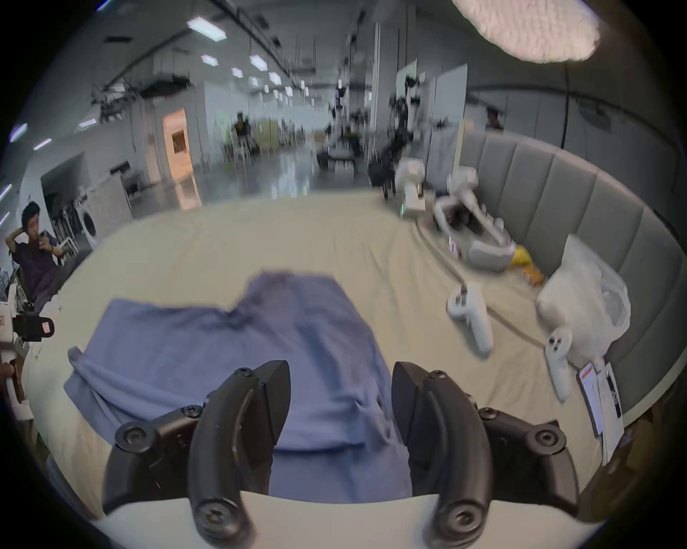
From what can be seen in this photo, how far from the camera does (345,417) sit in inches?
8.02

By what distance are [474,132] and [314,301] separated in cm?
92.5

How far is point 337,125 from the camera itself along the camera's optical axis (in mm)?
2964

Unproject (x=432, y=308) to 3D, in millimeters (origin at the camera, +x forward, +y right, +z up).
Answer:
(339, 159, -61)

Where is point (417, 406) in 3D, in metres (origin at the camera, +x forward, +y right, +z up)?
(0.076, 0.033, -0.060)

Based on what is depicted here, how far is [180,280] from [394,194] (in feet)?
2.491

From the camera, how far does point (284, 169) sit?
3.716 m

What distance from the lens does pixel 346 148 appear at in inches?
140.80

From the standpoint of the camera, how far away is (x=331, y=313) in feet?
1.008

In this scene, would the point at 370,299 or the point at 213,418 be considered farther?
the point at 370,299

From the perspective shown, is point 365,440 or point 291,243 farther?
point 291,243

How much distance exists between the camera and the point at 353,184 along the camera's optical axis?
2.726m

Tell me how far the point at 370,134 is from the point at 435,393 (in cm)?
428.3

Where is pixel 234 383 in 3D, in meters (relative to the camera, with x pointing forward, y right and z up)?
(0.071, -0.047, -0.047)

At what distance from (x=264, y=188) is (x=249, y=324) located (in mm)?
2954

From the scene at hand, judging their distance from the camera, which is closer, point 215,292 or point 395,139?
point 215,292

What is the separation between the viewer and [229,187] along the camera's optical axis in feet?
9.558

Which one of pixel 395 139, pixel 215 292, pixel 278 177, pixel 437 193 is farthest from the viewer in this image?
pixel 278 177

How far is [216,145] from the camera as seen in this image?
471.6 cm

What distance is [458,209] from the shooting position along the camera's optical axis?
0.559 meters

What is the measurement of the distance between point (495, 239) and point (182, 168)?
25.993 feet

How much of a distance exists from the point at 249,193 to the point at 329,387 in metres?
2.983

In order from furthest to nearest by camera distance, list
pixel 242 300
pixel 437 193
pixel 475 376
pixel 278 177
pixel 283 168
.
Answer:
pixel 283 168
pixel 278 177
pixel 437 193
pixel 242 300
pixel 475 376
